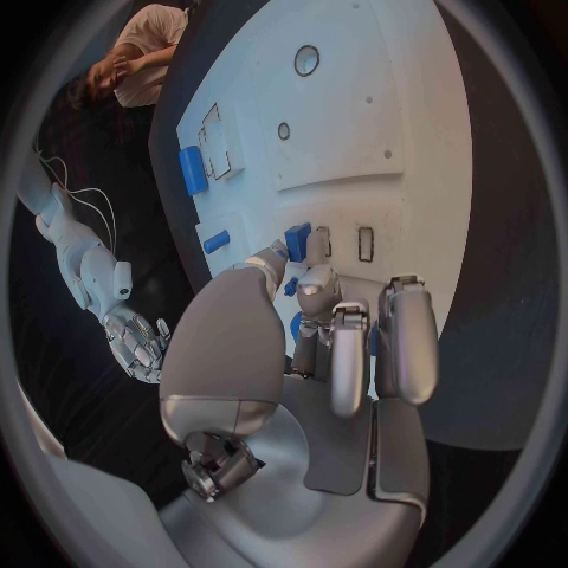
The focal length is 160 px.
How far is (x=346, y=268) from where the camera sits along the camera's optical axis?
135 millimetres

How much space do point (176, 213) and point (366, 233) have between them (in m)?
0.432

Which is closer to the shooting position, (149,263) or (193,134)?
(193,134)

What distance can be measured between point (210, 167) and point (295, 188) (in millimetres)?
128

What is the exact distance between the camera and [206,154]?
0.175m

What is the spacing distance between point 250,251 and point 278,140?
12.4cm

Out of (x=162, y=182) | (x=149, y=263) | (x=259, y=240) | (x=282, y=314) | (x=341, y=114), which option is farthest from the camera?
(x=149, y=263)

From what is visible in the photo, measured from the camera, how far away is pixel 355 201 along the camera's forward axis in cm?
10.9

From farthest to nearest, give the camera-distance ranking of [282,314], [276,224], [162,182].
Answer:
[162,182], [282,314], [276,224]

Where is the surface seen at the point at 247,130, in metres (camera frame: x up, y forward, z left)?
(0.130, 0.138, 0.042)

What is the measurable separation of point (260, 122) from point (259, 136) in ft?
0.050

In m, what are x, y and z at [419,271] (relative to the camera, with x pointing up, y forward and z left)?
(0.008, 0.100, -0.102)

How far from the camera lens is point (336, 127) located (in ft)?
0.292

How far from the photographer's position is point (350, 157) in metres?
0.094

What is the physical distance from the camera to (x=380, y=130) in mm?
75

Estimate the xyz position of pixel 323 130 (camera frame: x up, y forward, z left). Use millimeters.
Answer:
(89, 95, -26)

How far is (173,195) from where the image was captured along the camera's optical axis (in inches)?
12.52

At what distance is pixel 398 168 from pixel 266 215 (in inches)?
5.24

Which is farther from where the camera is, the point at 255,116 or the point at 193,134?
the point at 193,134

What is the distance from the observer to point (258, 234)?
0.634 feet

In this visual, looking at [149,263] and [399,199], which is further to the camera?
[149,263]

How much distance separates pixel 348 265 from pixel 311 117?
0.330 ft

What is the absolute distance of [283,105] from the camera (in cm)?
10.2
